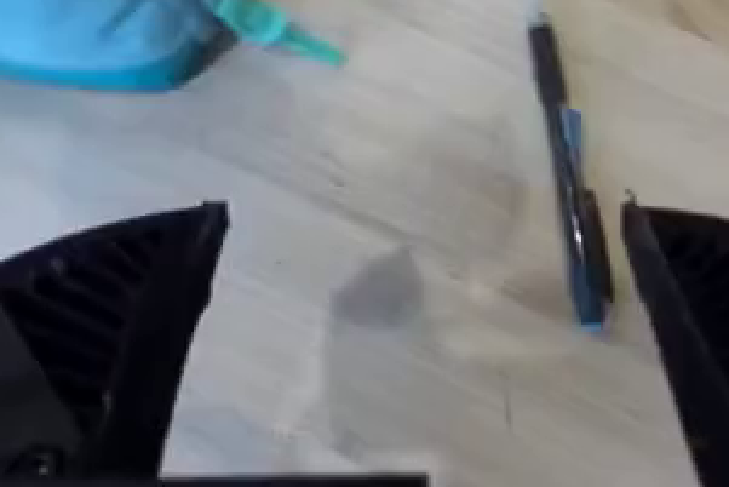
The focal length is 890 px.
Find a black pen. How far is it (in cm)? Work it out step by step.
Location: (565, 132)
Edge pixels: (546, 19), (598, 330)
Apparent span = √((598 - 546)² + (330 - 19)²) = 315 px
Real span ≈ 13.4 cm
Distance from the camera = focal length × real span / apparent span = 890 × 13.4 / 315 = 37.9 cm
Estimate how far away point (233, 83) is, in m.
0.40
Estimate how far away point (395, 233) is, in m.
0.38
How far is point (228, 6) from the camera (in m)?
0.36
